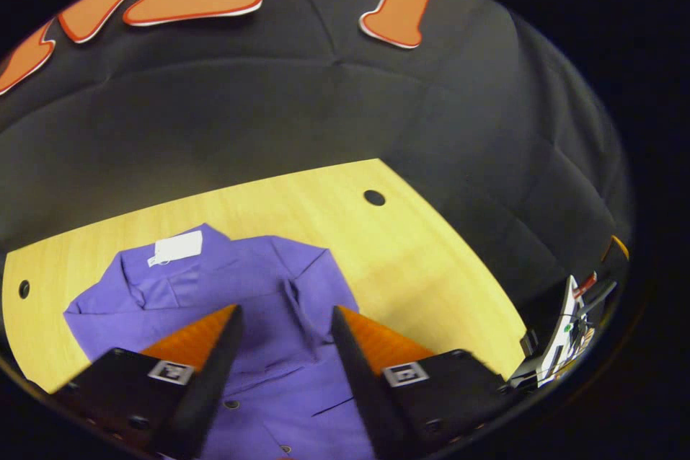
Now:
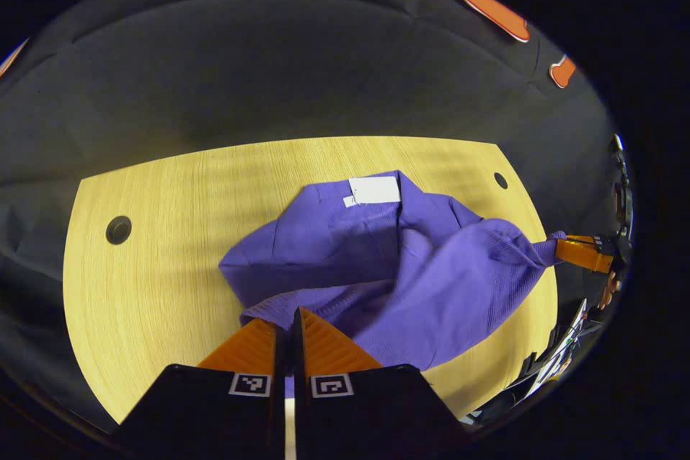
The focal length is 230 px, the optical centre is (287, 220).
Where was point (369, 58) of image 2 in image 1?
[107, 133]
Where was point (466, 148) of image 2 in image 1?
[316, 177]
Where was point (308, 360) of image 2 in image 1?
on the gripper
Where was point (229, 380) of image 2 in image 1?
on the gripper
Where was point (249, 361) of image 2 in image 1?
on the gripper
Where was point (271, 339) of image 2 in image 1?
on the gripper
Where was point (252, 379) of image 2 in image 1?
on the gripper
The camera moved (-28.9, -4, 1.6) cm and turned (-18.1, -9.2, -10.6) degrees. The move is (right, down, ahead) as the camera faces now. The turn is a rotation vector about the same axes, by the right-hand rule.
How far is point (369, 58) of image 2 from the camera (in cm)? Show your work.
Same point in image 1: (107, 133)
Lens distortion: too large to triangulate
Depth by eye ≈ 19.8 cm
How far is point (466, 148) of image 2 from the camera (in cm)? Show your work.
Same point in image 1: (316, 177)
Lens distortion: too large to triangulate
Depth by eye ≈ 44.9 cm
